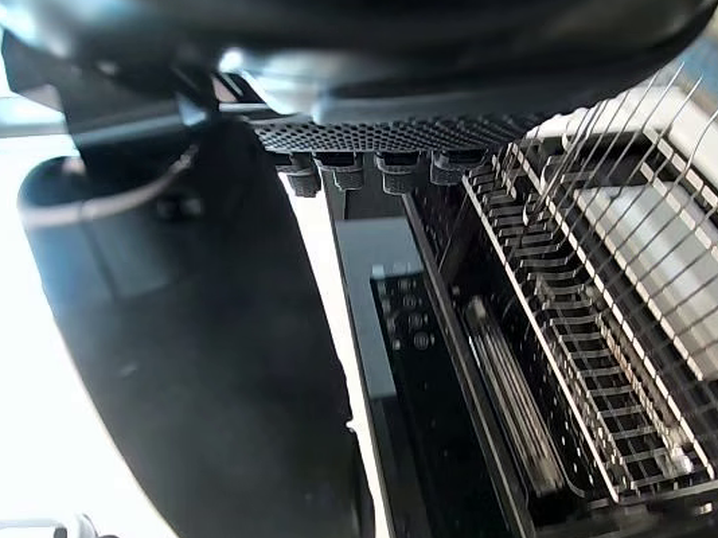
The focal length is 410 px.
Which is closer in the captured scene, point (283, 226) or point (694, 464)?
point (283, 226)

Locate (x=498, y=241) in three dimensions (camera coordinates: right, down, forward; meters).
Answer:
(0.181, -0.036, 0.520)

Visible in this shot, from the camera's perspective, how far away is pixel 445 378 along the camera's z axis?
400 mm

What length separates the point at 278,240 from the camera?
6.4 centimetres

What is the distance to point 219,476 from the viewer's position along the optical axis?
0.220 feet

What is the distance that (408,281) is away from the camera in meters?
0.468

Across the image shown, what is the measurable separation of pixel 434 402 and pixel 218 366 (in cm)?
35.6

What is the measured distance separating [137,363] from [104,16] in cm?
4.2

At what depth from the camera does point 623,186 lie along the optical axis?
57.4cm

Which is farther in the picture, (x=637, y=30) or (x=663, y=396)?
(x=663, y=396)

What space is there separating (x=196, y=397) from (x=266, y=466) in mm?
18

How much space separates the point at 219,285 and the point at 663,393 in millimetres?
485

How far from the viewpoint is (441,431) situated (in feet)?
1.215

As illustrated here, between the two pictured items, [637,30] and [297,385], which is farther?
[297,385]

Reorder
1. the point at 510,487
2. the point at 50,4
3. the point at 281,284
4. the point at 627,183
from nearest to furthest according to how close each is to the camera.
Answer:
1. the point at 50,4
2. the point at 281,284
3. the point at 510,487
4. the point at 627,183

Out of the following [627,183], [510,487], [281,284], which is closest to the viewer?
[281,284]

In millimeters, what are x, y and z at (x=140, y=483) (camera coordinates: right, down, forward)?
(-34, 34, 65)

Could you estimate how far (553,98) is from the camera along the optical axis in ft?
0.176

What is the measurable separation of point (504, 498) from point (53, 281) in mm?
387

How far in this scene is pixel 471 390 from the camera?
0.395m

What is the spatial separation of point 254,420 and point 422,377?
35.3 centimetres

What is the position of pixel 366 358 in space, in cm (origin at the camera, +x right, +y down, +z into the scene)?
(0.7, 9.0, 40.6)

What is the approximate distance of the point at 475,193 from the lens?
1.869 feet
